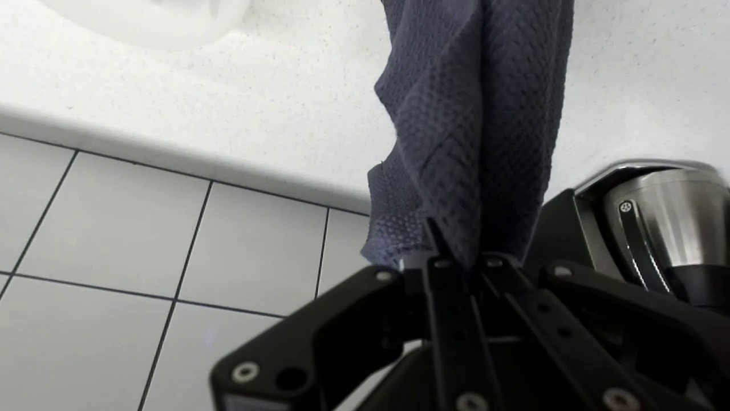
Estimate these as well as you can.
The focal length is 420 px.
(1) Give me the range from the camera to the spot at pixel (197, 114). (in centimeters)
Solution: Depth: 57.9 centimeters.
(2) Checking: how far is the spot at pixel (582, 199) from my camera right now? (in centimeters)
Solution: Roughly 60.4 centimeters.
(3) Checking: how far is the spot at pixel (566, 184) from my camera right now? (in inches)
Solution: That's 24.1 inches.
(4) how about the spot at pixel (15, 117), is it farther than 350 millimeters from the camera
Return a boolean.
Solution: true
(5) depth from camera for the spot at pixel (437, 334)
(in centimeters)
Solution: Its depth is about 9.0 centimeters.
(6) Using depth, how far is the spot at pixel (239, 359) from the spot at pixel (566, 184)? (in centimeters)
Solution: Around 61.4 centimeters.
